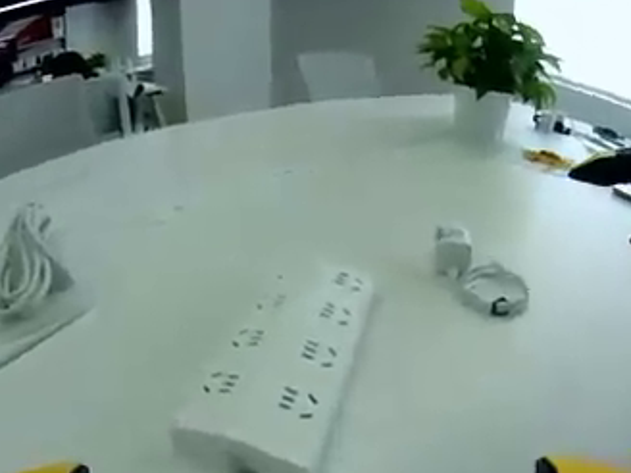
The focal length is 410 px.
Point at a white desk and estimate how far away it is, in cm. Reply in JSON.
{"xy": [170, 210], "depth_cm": 54.1}
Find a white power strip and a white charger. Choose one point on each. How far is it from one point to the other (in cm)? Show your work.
White power strip: pixel (281, 370), depth ~ 25.4 cm
White charger: pixel (453, 250), depth ~ 38.1 cm
Offset across the image ~ 18.3 cm
Depth offset = 38.1 - 25.4 = 12.7 cm
Distance = sqrt(offset across the image**2 + depth offset**2) = sqrt(18.3**2 + 12.7**2) = 22.3 cm
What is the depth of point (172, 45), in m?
2.375
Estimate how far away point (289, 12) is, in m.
3.090
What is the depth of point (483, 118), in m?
0.842
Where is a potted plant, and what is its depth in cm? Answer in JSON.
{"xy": [491, 58], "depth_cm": 74.8}
